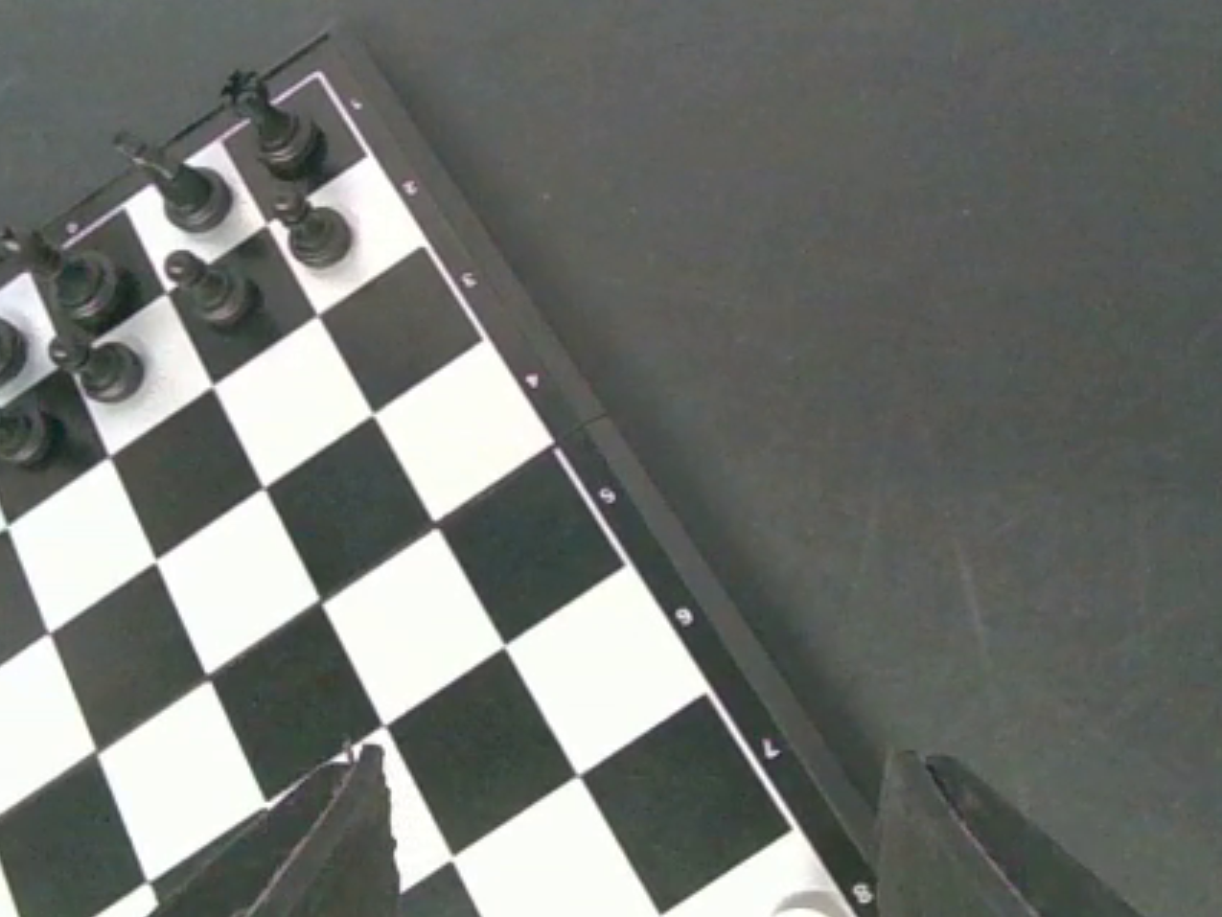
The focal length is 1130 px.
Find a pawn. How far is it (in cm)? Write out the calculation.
Location: (107, 372)
Edges: (59, 367), (142, 375)
Size in the image = sqrt((142 - 59)**2 + (375 - 367)**2) = 83 px
Real size ~ 2.0 cm
Depth = focal length * real size / size in the image = 1130 * 2.0 / 83 = 27.2 cm
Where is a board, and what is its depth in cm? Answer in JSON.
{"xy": [363, 521], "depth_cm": 25.9}
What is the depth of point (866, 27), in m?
0.286
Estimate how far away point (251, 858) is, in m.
0.072
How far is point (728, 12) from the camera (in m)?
0.297
